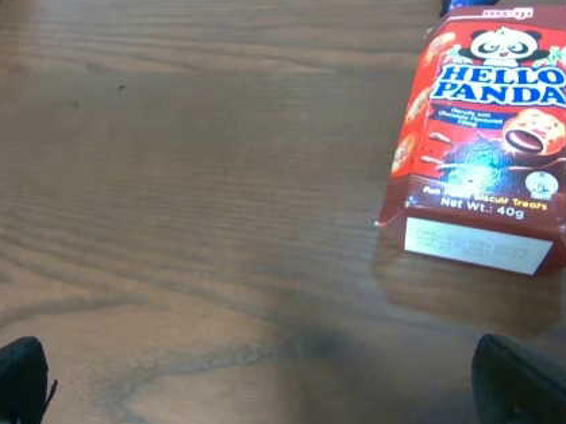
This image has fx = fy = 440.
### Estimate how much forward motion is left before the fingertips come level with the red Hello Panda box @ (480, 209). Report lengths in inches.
The approach-axis offset between the TCP and the red Hello Panda box @ (480, 209) is 3.3 in.

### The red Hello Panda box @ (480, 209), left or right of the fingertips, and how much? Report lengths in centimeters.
Measured left/right from the fingertips, the red Hello Panda box @ (480, 209) sits 8.9 cm right.

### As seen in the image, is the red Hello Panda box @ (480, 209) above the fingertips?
Yes.

